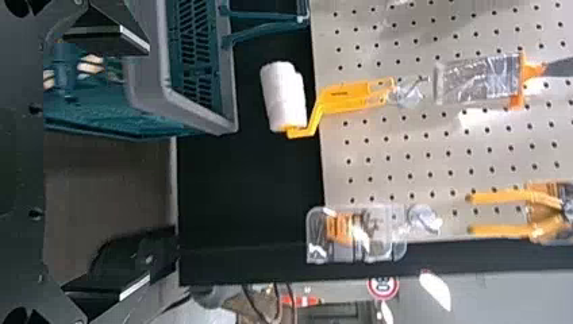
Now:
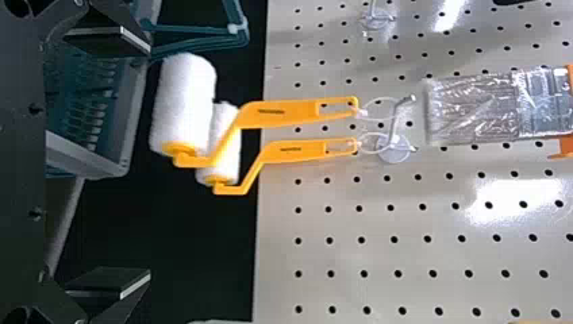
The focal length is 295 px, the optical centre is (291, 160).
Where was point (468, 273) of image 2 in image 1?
[450, 173]
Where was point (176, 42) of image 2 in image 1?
[252, 27]
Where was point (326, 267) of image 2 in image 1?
[367, 176]
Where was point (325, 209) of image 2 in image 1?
[364, 141]
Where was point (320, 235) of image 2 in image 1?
[362, 157]
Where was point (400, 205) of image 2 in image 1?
[412, 135]
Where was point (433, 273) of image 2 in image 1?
[430, 174]
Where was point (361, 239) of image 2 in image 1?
[387, 158]
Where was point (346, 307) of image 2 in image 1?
[380, 196]
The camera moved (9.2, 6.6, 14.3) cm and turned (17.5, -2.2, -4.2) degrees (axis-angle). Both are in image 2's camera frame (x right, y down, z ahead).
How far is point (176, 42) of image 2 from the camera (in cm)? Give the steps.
Same point in image 1: (252, 27)
Lens distortion: small
Corrected for the turn = (252, 27) rotated by (-17.5, 2.2, 4.2) degrees = (272, 123)
Shift in x = 272 - 176 = 96 px
Pixels from centre = 272 - 291 = -19 px
Depth = (focal length * move right - pixels from centre * move ahead) / shift = (295 * 9.2 - (-19) * 14.3) / 96 = (2714 - (-271.7)) / 96 = 2985.7 / 96 = 31.1 cm
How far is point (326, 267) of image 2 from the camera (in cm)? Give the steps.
Same point in image 1: (367, 176)
Lens distortion: small
Corrected for the turn = (367, 176) rotated by (-17.5, 2.2, 4.2) degrees = (380, 278)
Shift in x = 380 - 326 = 54 px
Pixels from centre = 380 - 291 = 89 px
Depth = (focal length * move right - pixels from centre * move ahead) / shift = (295 * 9.2 - 89 * 14.3) / 54 = (2714 - 1272.7) / 54 = 1441.3 / 54 = 26.7 cm
